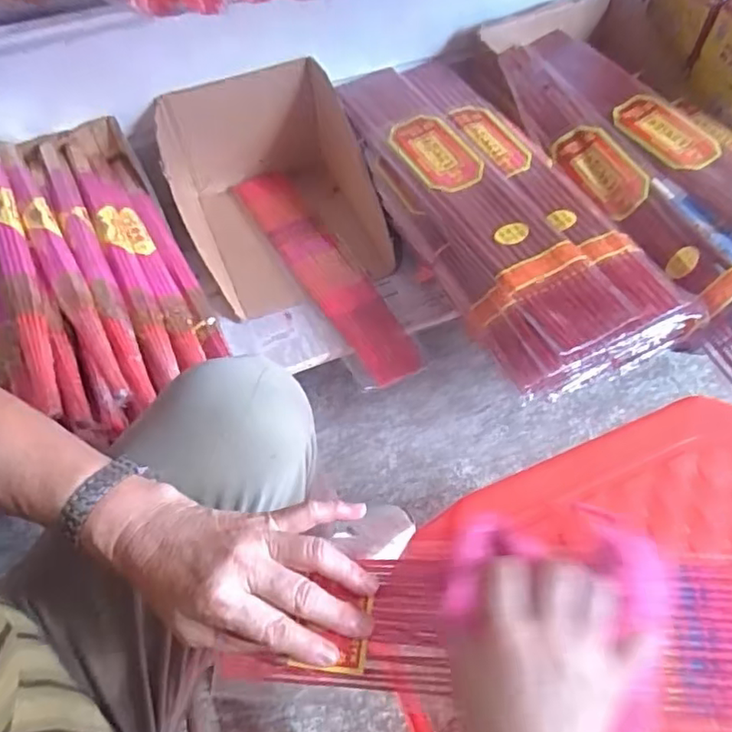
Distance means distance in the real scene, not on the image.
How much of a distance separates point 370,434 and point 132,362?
1.351 feet

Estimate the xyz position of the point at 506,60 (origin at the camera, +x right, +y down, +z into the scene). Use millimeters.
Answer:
(252, -538, 1085)

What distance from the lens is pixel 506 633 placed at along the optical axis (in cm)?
29.9

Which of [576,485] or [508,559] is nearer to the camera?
[508,559]

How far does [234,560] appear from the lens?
13.21 inches

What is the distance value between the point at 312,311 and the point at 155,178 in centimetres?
30.3

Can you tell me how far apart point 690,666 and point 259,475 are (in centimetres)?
31.3

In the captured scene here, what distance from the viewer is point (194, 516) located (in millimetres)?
375

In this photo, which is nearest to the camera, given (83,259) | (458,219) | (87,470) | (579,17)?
(87,470)

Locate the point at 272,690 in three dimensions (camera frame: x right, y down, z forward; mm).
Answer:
(-119, 416, 739)

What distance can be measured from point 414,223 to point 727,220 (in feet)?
1.480

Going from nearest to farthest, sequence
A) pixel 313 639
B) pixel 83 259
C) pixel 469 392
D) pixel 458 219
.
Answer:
pixel 313 639
pixel 83 259
pixel 458 219
pixel 469 392

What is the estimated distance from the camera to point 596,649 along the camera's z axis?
0.296m

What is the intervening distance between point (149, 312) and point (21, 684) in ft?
1.687

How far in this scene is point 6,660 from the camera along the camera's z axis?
0.867 ft

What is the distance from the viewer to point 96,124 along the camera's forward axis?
2.981 feet

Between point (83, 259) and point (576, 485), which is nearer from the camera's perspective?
point (576, 485)

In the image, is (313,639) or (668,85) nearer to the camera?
(313,639)

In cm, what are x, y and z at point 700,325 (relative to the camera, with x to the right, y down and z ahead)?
(44.7, -5.3, 76.8)

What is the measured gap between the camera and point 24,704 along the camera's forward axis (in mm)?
263

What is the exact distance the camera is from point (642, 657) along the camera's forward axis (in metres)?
0.304

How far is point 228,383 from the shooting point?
0.448 metres

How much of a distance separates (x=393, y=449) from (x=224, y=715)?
43.0 centimetres
